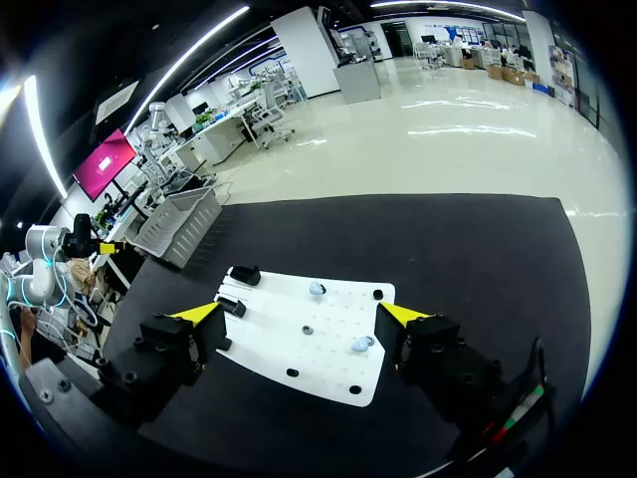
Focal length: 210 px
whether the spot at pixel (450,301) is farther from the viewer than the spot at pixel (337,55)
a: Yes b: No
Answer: b
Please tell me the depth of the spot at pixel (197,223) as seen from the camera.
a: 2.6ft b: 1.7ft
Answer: b
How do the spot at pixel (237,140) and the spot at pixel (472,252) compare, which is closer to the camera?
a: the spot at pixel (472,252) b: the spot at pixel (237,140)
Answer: a
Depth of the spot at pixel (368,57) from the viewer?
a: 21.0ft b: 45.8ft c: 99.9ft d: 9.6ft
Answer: d
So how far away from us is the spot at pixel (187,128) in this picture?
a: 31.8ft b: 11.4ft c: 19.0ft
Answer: b
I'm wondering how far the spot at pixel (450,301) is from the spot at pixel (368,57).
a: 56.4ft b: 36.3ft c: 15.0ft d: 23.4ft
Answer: c
